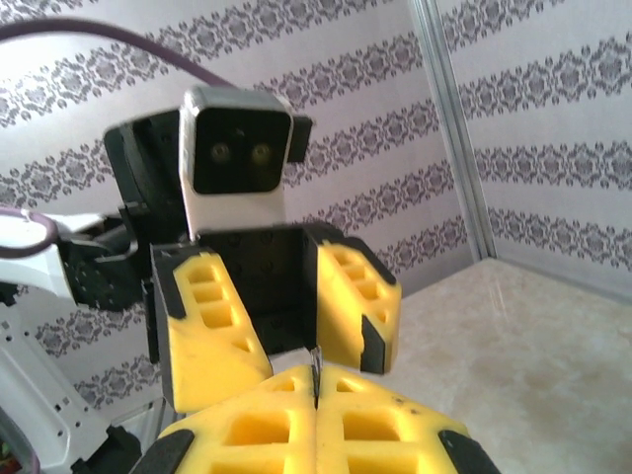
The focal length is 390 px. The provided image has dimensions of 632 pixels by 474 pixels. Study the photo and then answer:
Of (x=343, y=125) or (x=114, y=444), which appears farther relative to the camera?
(x=343, y=125)

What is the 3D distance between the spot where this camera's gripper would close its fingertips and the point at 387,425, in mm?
25

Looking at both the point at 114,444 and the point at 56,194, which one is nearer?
the point at 114,444

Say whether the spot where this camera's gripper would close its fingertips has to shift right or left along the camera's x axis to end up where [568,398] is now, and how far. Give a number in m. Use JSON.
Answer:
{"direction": "right", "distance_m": 0.303}

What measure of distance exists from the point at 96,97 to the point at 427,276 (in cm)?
75.4

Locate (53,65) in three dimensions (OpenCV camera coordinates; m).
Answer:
(-0.436, -0.292, 0.638)

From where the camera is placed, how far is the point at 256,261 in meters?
0.190

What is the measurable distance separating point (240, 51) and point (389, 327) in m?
0.698

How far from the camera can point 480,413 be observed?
48.7cm

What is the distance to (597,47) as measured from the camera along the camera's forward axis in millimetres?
510

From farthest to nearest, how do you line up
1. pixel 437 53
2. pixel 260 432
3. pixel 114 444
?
pixel 437 53
pixel 114 444
pixel 260 432

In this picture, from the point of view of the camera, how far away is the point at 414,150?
0.832m

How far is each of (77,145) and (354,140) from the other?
0.510m

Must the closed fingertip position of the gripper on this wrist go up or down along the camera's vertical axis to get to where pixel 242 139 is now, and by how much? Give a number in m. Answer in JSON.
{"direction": "up", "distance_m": 0.078}

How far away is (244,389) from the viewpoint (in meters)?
0.120

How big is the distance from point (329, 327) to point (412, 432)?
112mm

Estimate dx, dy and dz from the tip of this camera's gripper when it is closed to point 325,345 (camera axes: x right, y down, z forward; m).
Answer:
(0.004, 0.014, 0.089)

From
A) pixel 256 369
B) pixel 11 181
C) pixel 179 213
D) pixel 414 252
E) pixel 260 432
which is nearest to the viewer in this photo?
pixel 260 432

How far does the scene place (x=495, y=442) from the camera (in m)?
0.443

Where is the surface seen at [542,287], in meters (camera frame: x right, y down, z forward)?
(0.405, 0.084, 0.689)

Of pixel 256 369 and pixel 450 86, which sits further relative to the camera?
pixel 450 86

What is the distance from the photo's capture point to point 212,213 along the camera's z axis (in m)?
0.182

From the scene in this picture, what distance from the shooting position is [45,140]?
656 mm

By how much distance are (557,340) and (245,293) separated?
545 mm

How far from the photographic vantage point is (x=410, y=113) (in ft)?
2.667

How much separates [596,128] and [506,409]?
0.414 meters

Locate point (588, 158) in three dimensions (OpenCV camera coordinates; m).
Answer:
(0.413, -0.126, 0.585)
